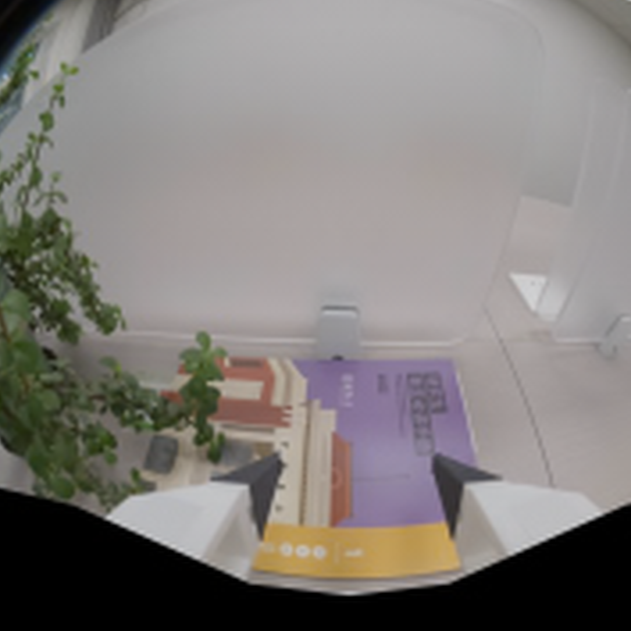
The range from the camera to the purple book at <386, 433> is 21.7 cm.
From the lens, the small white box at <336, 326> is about 25.5 cm away.
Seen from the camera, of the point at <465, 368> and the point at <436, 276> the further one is the point at <465, 368>.
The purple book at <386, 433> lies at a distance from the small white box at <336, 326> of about 9.5 cm.
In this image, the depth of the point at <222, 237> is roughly 22.5 cm.
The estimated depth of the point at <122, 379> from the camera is 18.1 cm.
